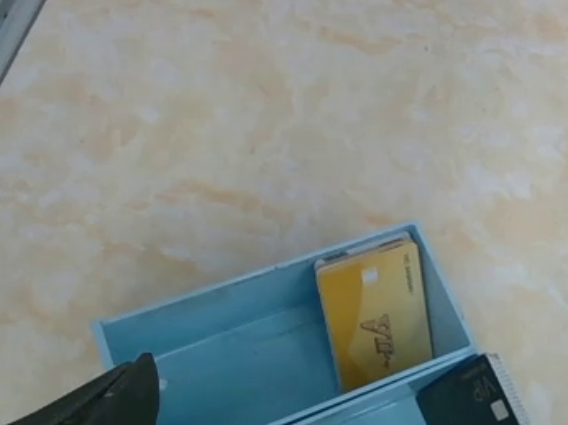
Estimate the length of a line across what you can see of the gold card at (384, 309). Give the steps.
Real size ~ 5.5 cm
Opposite edges: (326, 323), (424, 301)
Size in the image = sqrt((424 - 326)**2 + (323 - 301)**2) = 100 px
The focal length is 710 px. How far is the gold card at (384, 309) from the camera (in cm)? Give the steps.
Depth = focal length * real size / size in the image = 710 * 5.5 / 100 = 39.0 cm
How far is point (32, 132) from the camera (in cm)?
42.3
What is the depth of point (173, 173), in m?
0.430
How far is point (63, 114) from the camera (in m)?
0.431
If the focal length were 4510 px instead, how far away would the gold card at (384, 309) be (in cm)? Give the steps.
Depth = focal length * real size / size in the image = 4510 * 5.5 / 100 = 248.1 cm
